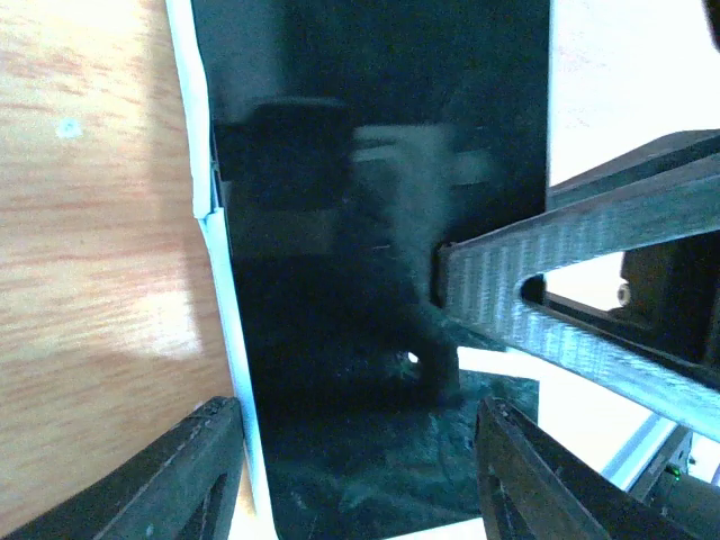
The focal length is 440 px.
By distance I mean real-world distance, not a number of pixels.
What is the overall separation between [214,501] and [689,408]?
0.094m

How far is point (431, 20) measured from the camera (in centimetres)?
8.9

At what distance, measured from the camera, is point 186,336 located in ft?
0.306

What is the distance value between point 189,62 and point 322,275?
0.049 metres

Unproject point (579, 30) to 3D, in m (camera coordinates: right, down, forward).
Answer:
(0.098, -0.103, 0.191)

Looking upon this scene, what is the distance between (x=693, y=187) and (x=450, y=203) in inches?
1.69

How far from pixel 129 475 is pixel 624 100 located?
27.5cm

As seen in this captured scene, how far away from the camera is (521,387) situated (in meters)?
0.111

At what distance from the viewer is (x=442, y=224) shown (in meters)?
0.094

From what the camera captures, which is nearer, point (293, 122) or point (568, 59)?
point (293, 122)

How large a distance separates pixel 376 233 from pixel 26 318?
0.066 metres

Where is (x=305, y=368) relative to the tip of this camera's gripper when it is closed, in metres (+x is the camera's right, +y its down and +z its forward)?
(-0.012, -0.011, 0.003)

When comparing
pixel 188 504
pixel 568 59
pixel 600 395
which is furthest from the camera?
pixel 600 395

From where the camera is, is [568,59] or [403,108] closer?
[403,108]

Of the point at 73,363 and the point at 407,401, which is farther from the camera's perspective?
the point at 407,401

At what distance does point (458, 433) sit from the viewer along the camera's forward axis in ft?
0.356

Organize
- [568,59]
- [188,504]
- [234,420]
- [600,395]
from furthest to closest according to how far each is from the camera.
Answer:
[600,395]
[568,59]
[234,420]
[188,504]

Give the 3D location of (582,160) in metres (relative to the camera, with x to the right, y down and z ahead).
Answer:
(0.108, -0.051, 0.210)

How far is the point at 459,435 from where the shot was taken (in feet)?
0.357

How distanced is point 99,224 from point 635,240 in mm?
99

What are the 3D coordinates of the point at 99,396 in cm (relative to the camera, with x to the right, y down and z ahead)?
(-4.9, 2.5, 8.4)

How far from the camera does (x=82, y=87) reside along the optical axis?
0.247ft

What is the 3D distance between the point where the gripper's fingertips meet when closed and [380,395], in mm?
10

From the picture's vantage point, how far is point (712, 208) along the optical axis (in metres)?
0.077

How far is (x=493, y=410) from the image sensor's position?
0.088 metres

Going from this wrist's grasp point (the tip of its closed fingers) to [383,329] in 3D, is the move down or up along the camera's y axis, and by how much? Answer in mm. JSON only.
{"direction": "up", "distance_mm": 20}

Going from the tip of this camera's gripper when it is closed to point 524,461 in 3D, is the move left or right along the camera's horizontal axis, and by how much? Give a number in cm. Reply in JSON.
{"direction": "right", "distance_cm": 2.7}
